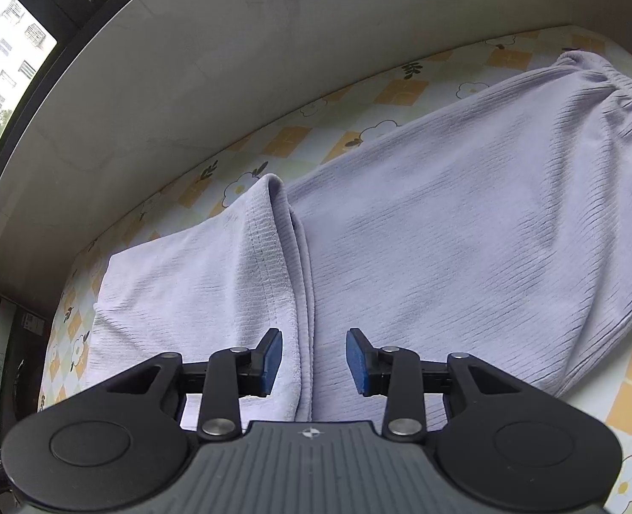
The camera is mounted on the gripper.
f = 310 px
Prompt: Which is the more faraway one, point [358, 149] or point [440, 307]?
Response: point [358, 149]

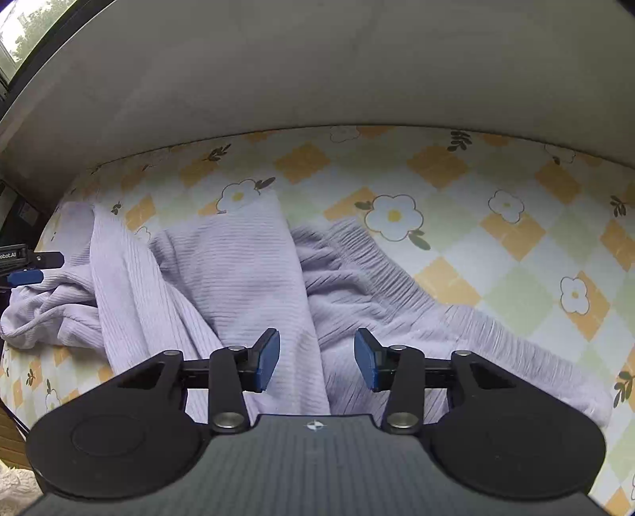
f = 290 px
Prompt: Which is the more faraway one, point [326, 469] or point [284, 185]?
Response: point [284, 185]

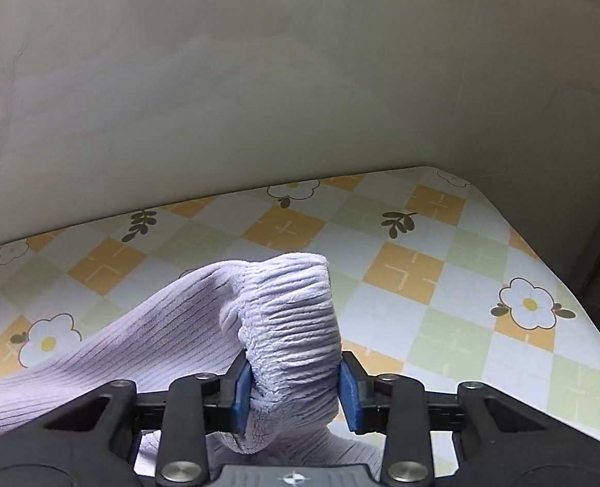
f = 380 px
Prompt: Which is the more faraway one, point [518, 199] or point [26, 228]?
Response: point [518, 199]

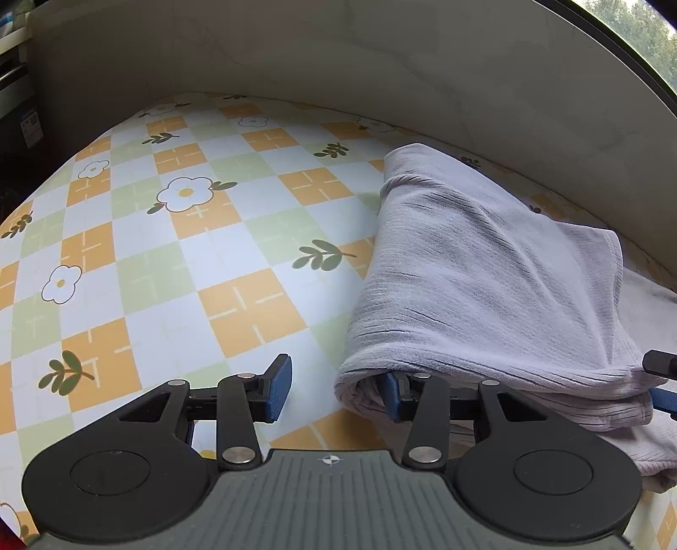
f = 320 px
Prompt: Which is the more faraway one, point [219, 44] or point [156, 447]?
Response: point [219, 44]

